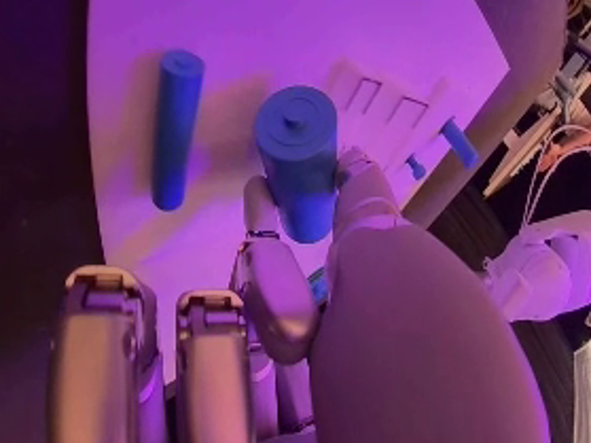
(1) The length of the blue cylinder at (181, 73) is what, in centimeters? A rough figure will do. Tell me briefly.
Solution: Somewhere around 5 cm.
